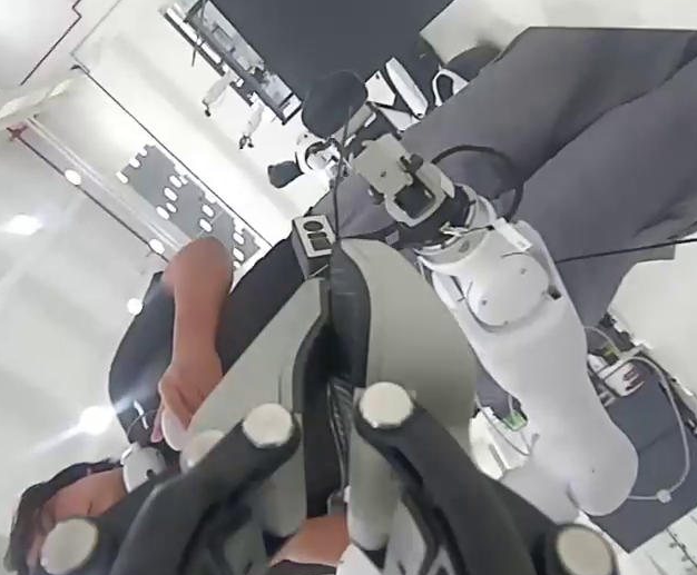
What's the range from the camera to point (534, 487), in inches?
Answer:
~25 inches
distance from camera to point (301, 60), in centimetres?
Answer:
~153 centimetres
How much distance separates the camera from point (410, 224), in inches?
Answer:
~18 inches
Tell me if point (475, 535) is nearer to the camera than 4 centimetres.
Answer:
no
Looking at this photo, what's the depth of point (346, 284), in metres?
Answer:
~0.12 metres
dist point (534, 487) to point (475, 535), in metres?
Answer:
~0.63 metres
